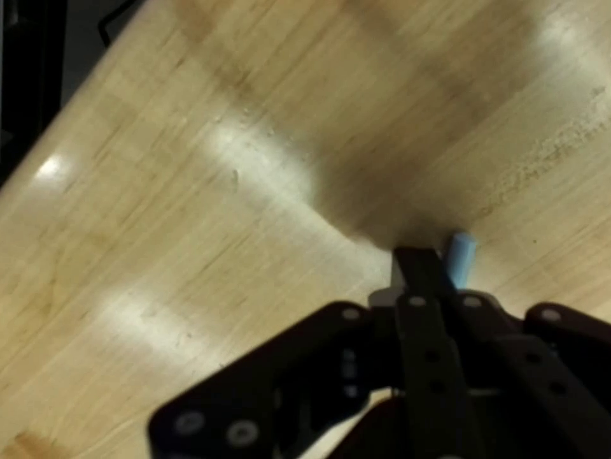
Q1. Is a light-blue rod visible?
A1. Yep

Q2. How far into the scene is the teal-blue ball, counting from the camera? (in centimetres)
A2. There isn't a teal-blue ball in this view.

